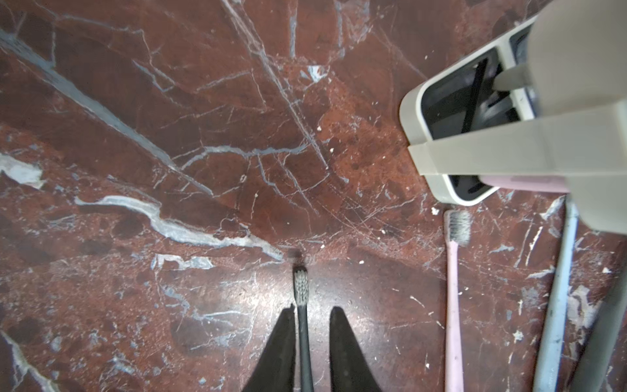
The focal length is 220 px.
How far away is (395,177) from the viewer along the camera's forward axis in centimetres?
15.6

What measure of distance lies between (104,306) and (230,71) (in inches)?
6.20

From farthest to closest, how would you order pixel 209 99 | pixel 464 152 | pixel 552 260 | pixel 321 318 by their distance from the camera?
pixel 552 260, pixel 321 318, pixel 209 99, pixel 464 152

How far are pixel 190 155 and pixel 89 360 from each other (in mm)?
137

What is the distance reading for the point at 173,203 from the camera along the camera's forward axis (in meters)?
0.14

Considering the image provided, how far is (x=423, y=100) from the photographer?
135 millimetres

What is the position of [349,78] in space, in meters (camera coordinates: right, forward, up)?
(0.025, 0.146, 0.072)

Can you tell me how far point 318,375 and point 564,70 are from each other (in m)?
0.20

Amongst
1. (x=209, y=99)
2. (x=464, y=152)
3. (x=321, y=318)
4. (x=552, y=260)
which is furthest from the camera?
(x=552, y=260)

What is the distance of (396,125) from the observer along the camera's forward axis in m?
0.15

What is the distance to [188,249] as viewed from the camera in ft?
0.46

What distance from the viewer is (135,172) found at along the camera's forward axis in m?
0.13

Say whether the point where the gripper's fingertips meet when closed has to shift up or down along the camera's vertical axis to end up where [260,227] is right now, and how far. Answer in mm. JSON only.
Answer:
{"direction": "up", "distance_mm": 30}

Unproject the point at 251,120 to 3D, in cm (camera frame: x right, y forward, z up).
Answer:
(-3.8, 13.9, 4.4)

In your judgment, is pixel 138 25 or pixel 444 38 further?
pixel 444 38

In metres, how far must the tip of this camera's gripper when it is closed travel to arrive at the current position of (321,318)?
0.07

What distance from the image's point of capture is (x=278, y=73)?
0.14 meters

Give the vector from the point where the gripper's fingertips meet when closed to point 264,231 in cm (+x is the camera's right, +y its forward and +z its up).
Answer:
(-3.2, 5.1, 2.7)

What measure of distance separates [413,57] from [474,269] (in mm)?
155

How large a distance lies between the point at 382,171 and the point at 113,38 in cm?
17.9

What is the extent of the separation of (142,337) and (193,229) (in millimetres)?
74

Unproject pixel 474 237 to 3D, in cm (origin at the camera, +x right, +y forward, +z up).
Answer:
(12.5, 16.8, -3.1)

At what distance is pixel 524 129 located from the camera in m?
0.08

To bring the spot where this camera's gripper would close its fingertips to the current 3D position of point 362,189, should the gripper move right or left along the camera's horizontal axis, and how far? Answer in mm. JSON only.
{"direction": "right", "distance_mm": 35}

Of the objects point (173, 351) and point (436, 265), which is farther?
point (436, 265)

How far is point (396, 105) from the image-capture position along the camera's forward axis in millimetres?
152

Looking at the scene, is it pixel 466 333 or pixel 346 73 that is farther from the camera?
pixel 466 333
